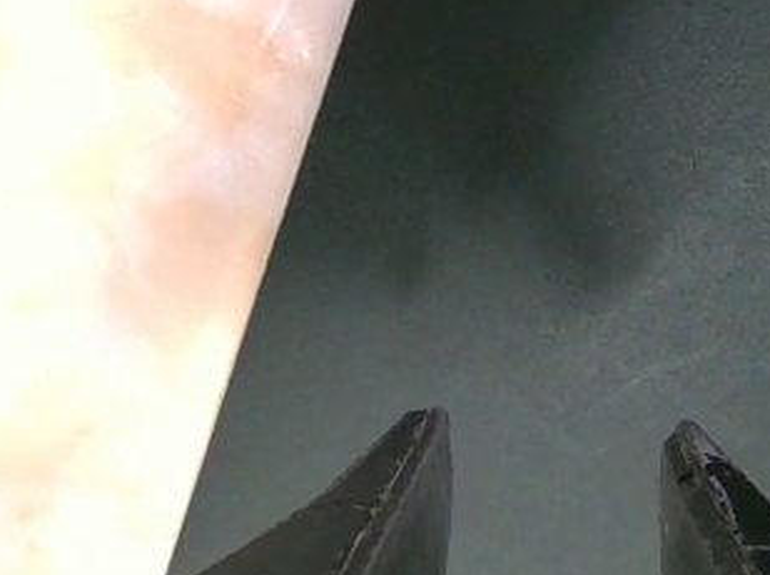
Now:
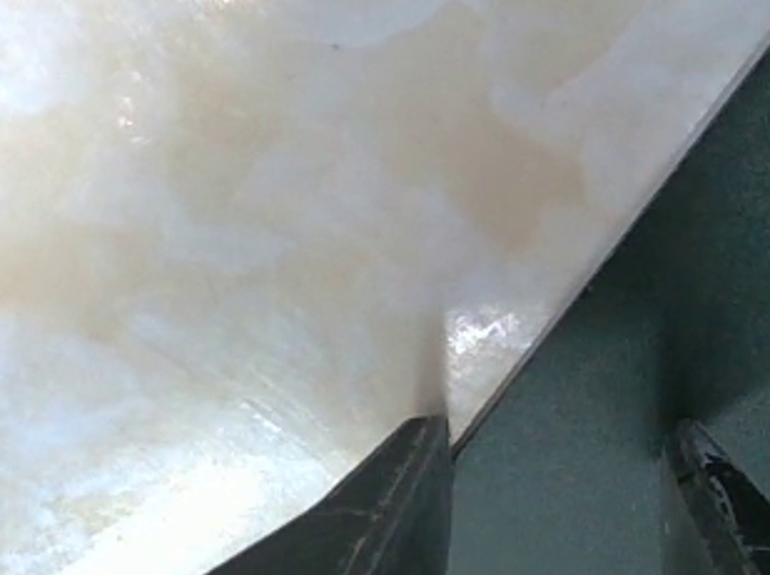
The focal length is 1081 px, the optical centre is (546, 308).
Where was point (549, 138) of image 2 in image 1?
[233, 11]
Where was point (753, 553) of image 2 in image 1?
on the gripper
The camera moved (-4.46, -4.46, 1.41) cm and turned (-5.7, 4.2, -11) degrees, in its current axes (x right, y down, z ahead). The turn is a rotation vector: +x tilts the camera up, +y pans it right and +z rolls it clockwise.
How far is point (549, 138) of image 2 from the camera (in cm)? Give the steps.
Match in image 1: (233, 11)
Lens distortion: small
Without the rotation = (233, 11) rotated by (5.7, -4.2, 11) degrees = (210, -182)
Parallax in x = 210 - 549 = -339 px
Pixels from centre = 210 - 546 = -336 px
Depth = (focal length * move right - pixels from centre * move ahead) / parallax = (1081 * (-4.46) - (-336) * 1.41) / (-339) = (-4821.26 - (-473.76)) / (-339) = -4347.5 / (-339) = 12.8 cm
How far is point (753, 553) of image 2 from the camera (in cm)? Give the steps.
Match in image 1: it moves with the camera, so can't triangulate
Depth: about 9.4 cm
